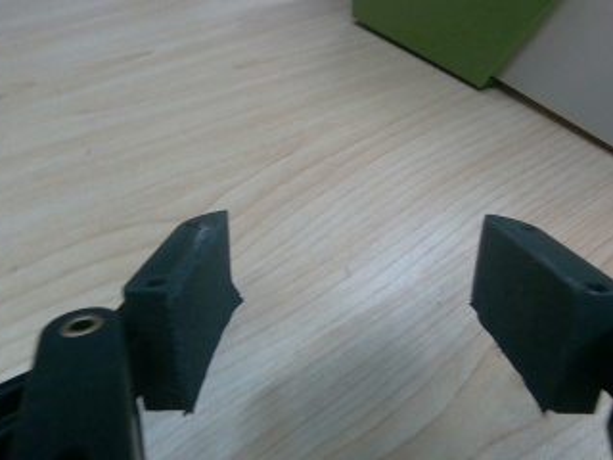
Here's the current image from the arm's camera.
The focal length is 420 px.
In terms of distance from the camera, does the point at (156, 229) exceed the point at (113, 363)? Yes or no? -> Yes.
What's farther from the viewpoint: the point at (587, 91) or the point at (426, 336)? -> The point at (587, 91).
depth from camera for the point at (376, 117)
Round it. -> Roughly 21 cm.
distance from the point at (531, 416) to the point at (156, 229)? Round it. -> Roughly 14 cm.
